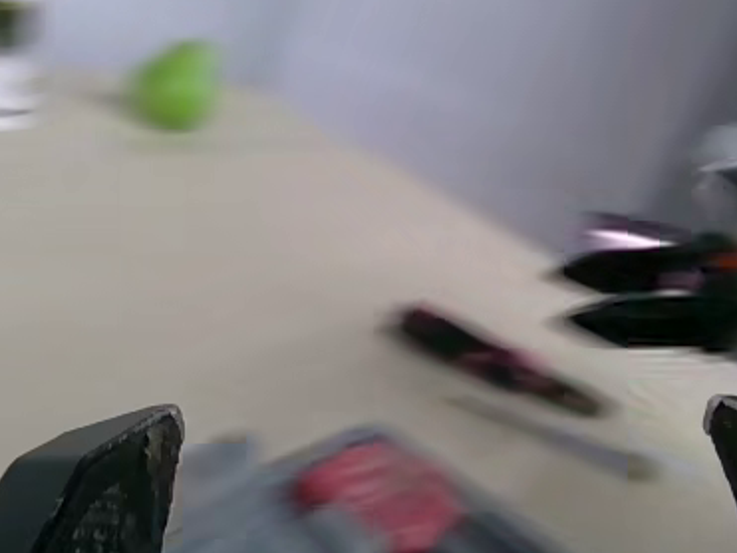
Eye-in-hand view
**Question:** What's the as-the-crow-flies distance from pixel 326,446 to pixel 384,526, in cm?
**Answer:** 5.2 centimeters

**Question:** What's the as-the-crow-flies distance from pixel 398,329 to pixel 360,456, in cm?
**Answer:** 18.3 centimeters

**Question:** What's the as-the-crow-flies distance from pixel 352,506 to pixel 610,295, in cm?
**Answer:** 19.5 centimeters

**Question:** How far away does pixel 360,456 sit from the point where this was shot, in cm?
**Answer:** 35.0 centimeters

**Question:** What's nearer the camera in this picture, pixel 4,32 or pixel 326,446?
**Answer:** Pixel 326,446

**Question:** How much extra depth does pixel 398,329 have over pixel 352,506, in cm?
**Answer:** 20.5 centimeters

